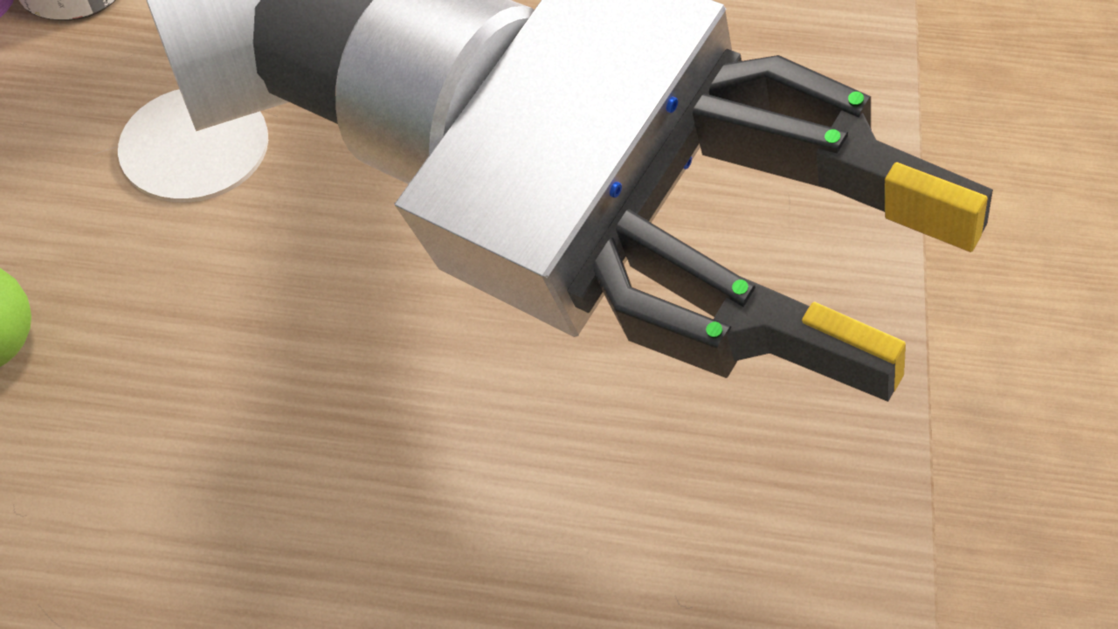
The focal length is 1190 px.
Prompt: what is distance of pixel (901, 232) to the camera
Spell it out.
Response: seventy-one centimetres

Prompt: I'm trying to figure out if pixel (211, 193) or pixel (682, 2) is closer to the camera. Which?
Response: pixel (682, 2)

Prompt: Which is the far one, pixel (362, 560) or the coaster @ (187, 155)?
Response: the coaster @ (187, 155)

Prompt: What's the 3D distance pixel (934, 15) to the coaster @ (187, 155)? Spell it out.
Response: one hundred forty-four centimetres

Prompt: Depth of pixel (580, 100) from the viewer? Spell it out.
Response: thirty-seven centimetres

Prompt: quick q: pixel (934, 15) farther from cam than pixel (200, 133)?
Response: yes

